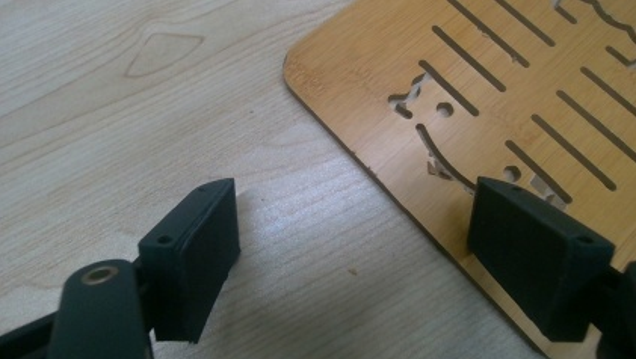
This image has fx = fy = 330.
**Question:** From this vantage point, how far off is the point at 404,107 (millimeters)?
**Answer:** 116 mm

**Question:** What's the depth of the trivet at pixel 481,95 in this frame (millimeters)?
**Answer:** 118 mm

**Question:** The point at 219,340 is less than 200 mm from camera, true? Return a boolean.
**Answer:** true

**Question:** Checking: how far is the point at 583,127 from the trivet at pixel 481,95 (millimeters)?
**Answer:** 38 mm

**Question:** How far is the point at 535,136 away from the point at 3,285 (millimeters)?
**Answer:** 177 mm

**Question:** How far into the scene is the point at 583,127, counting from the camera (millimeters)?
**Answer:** 115 mm

